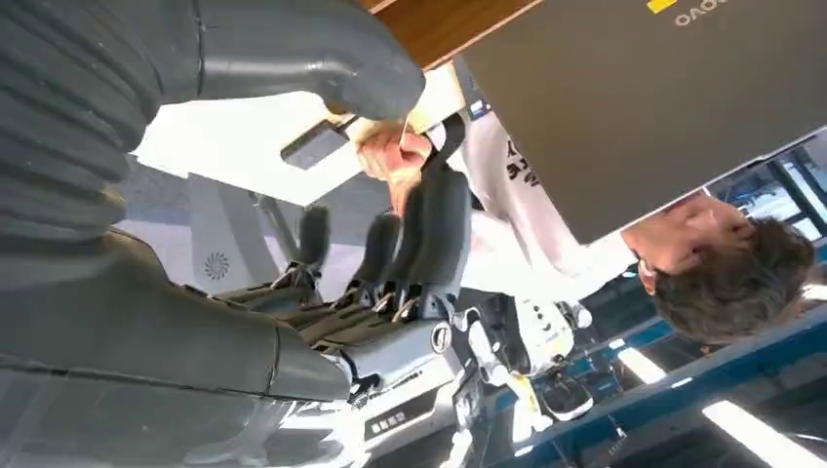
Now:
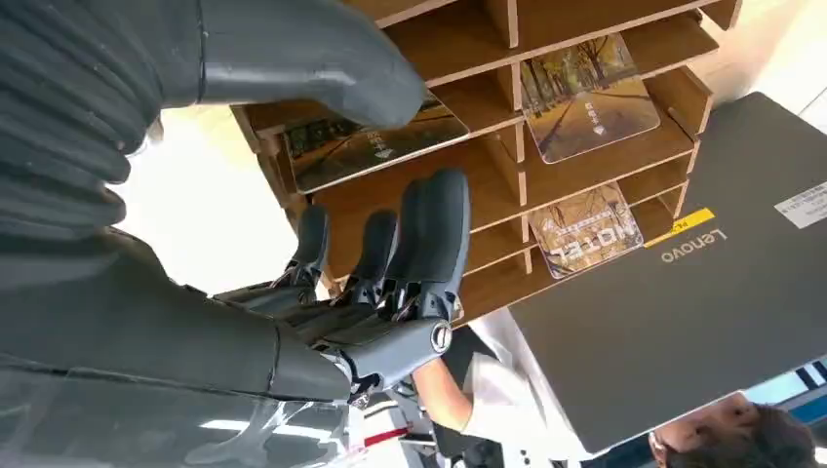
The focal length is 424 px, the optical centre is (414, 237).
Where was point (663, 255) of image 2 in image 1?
[678, 18]
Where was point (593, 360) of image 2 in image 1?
[587, 149]
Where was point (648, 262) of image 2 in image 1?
[657, 31]
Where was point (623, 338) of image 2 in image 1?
[623, 121]
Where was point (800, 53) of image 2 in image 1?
out of view
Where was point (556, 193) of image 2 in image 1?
out of view
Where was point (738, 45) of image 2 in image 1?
out of view
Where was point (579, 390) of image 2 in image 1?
[571, 183]
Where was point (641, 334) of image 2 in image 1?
[644, 114]
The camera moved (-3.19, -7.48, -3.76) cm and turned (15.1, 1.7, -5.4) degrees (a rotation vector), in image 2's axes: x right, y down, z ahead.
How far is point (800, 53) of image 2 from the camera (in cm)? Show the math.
Same point in image 1: out of view, so can't triangulate
Depth by eye ≈ 43.7 cm
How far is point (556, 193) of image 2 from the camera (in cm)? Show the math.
Same point in image 1: out of view, so can't triangulate
Depth by eye ≈ 21.1 cm
